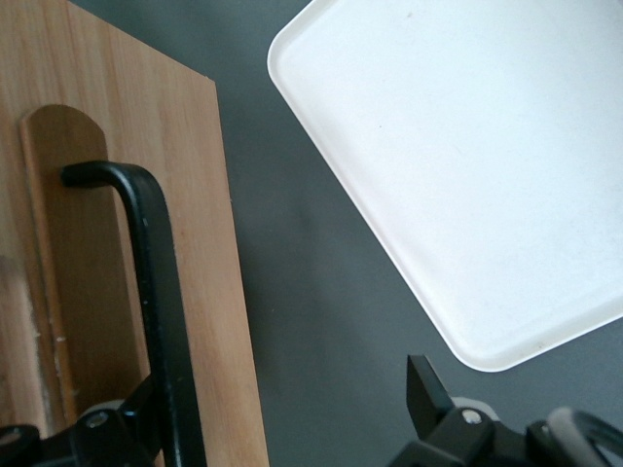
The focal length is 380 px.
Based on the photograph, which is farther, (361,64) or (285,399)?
(285,399)

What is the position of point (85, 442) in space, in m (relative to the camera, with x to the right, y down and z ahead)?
(-0.055, 0.050, 0.089)

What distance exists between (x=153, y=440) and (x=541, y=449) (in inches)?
4.14

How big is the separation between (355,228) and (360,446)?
23.4cm

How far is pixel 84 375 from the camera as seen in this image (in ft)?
0.41

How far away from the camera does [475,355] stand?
0.35 meters

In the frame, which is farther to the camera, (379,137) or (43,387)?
(379,137)

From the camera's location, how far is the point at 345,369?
0.40m

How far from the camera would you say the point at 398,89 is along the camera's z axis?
0.35 m

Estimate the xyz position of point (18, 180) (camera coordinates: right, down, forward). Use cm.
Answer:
(-9.8, -1.8, 12.2)

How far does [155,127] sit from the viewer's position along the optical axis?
0.18 meters

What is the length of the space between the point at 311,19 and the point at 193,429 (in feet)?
1.22

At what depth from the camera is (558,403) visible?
1.084 feet

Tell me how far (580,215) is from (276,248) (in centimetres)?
28.2

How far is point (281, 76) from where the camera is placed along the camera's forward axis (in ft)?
1.26

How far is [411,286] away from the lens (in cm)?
35.7

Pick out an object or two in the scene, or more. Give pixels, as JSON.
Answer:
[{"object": "thin black wire handle", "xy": [157, 292]}]

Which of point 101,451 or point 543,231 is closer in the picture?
point 101,451
